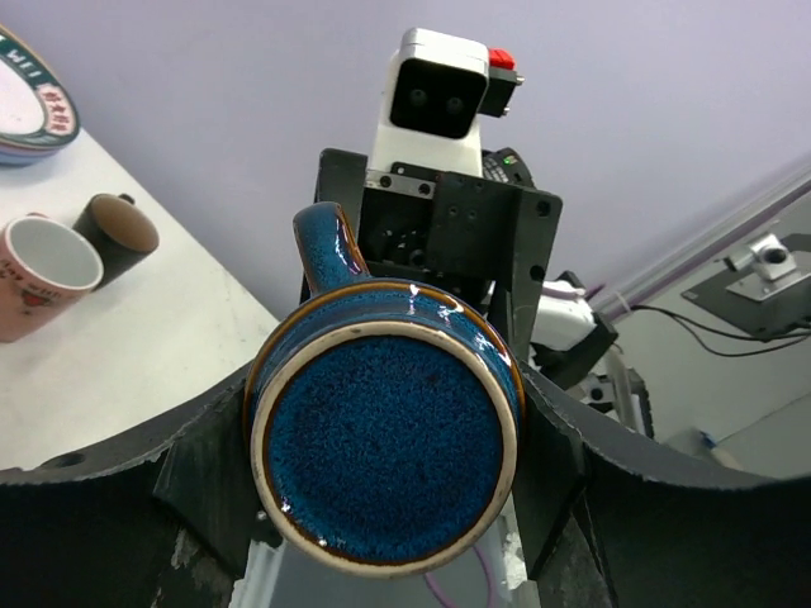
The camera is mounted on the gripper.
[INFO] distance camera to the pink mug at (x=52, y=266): 0.393 m.
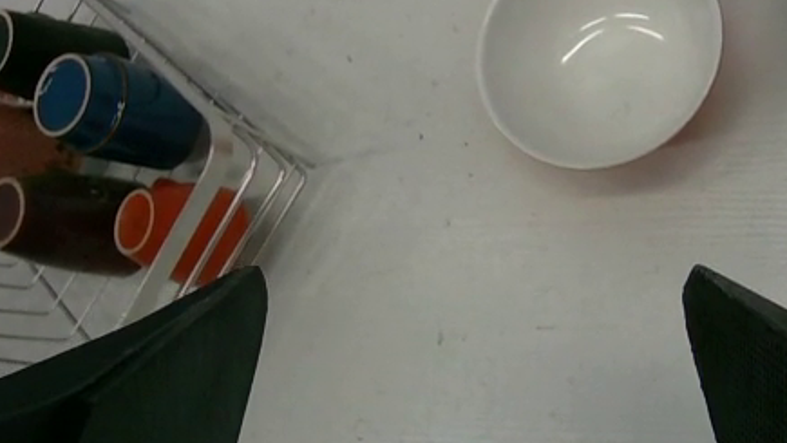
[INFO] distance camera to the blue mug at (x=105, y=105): 0.408 m.
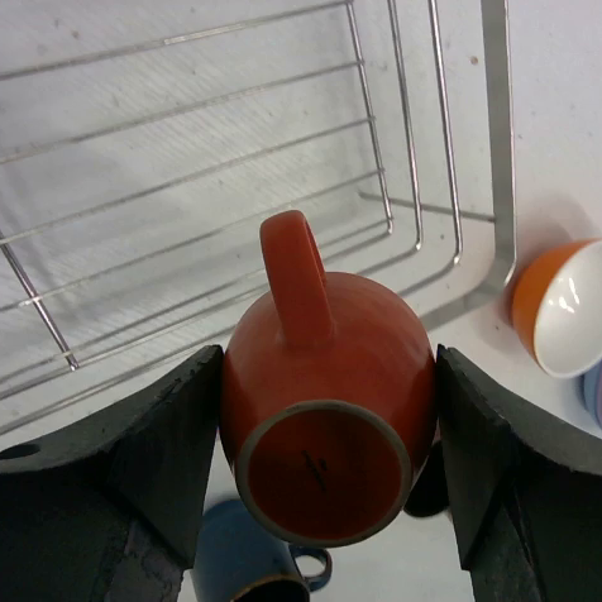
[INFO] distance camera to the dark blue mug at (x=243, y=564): 0.298 m.
